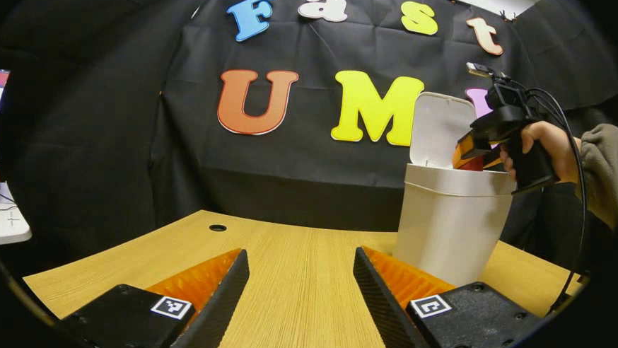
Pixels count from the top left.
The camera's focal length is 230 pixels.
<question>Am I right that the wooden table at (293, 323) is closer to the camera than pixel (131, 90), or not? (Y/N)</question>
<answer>Y.</answer>
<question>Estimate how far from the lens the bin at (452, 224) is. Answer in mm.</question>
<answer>311 millimetres.</answer>
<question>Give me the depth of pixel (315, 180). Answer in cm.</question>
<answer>77.8 centimetres.</answer>
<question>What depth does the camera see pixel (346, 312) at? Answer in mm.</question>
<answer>320 millimetres.</answer>
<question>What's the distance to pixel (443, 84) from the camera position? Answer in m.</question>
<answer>0.796 metres.</answer>
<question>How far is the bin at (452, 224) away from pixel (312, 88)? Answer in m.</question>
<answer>0.705 metres.</answer>
